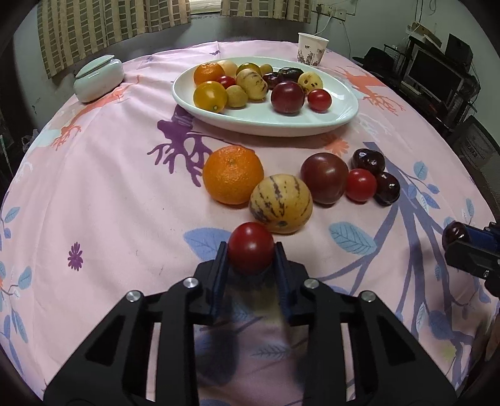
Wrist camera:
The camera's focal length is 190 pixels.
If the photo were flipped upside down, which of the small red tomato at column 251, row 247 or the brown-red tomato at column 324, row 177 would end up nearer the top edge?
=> the small red tomato
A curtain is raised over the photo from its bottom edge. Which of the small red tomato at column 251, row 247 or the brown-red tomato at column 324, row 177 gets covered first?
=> the small red tomato
